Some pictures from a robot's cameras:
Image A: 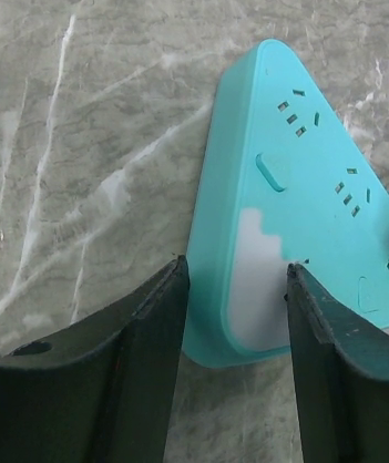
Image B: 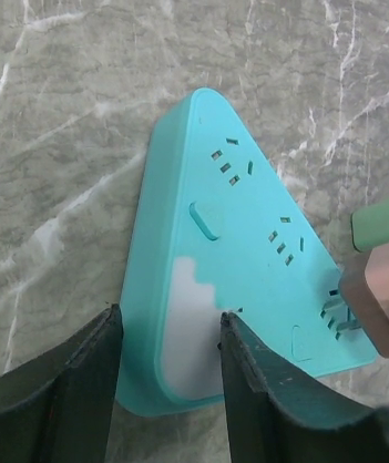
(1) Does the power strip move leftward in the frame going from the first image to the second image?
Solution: yes
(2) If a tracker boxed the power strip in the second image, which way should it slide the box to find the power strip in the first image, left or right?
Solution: right
